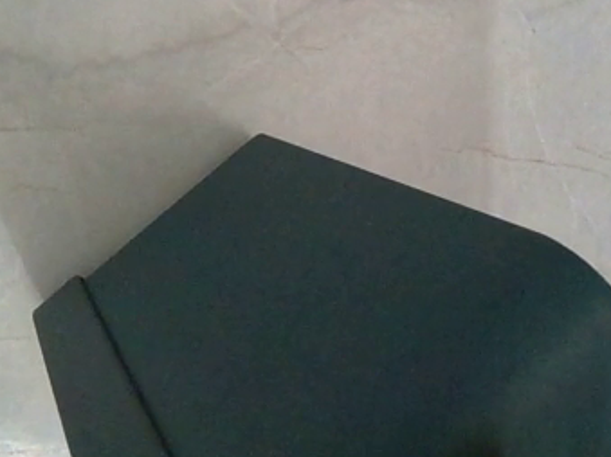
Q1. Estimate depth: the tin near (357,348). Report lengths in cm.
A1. 9.9cm

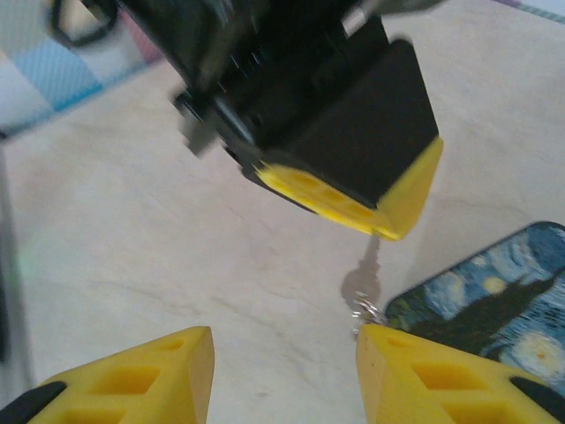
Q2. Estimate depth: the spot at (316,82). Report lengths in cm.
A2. 10.5cm

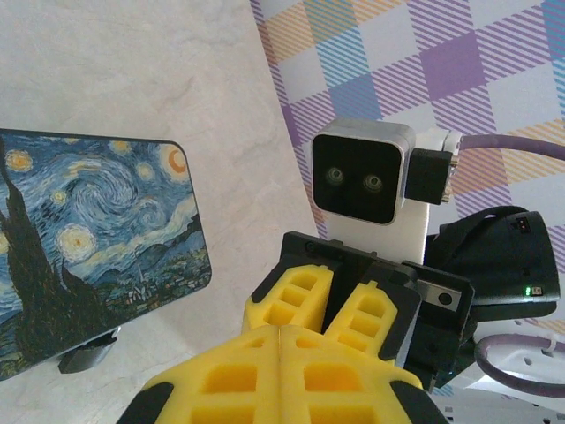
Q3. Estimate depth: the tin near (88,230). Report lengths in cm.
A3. 21.7cm

